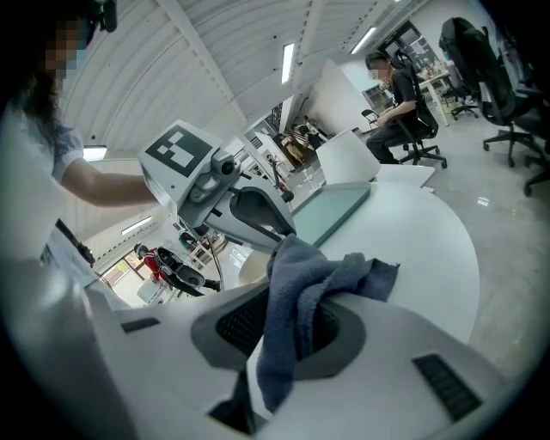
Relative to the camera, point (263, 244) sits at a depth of 14.3 cm.
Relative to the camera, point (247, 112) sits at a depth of 295.3 cm.
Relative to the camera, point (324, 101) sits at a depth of 356.5 cm.
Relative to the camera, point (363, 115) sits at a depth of 270.5 cm.
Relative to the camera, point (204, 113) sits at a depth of 203.2 cm.
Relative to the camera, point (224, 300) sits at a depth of 6.8 cm.
